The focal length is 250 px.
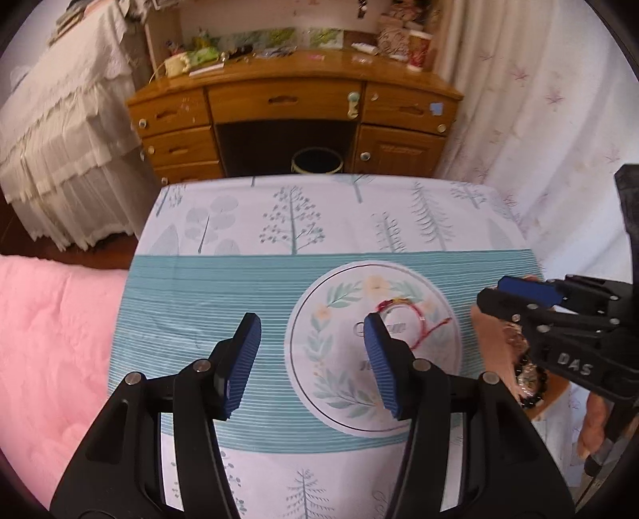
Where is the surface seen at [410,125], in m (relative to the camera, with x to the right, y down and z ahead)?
(0.337, -0.434, 0.721)

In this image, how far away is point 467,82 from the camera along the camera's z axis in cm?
57.1

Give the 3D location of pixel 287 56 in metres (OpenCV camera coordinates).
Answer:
(-0.098, -0.749, 0.717)

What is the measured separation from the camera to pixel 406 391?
65 mm

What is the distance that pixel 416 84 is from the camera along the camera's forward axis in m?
0.591

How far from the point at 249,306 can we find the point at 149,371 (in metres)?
0.151

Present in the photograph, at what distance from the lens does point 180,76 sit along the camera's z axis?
0.645 metres

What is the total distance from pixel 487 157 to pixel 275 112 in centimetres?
68.7

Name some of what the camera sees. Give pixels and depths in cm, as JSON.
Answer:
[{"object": "striped cloth", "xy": [208, 303], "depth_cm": 26.7}]

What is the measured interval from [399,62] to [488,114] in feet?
1.687

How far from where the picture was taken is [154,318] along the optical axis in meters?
0.251

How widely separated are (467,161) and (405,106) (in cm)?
27.6

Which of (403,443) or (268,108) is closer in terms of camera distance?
(403,443)

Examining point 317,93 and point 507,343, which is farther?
point 317,93

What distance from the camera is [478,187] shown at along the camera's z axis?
1.325 ft

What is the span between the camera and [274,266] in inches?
11.70

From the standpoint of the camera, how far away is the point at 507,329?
24.0 cm

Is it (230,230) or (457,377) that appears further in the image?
(230,230)
